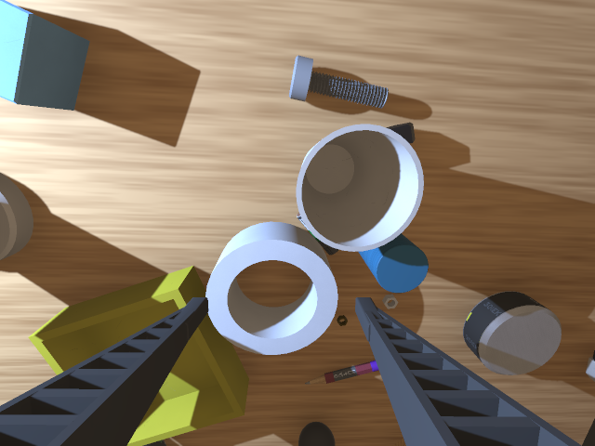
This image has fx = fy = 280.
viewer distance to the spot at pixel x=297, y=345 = 10.0 inches
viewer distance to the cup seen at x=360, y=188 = 9.2 inches
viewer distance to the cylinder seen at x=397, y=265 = 7.5 inches
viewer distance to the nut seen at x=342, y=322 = 12.0 inches
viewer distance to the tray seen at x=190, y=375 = 12.4 inches
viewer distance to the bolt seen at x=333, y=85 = 8.5 inches
